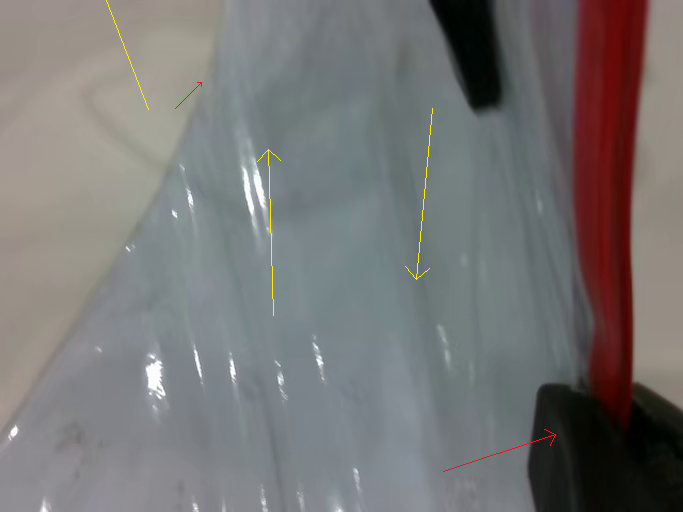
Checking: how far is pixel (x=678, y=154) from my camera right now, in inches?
9.8in
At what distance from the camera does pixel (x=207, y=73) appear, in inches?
11.4in
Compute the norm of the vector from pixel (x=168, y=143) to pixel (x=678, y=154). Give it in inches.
8.2in
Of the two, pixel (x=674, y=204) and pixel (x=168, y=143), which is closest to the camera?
Pixel (x=674, y=204)
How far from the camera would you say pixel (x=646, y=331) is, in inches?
9.3in
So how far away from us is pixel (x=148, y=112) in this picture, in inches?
11.5in
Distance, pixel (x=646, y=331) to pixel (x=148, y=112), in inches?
8.8in
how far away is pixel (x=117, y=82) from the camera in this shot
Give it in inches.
11.7in
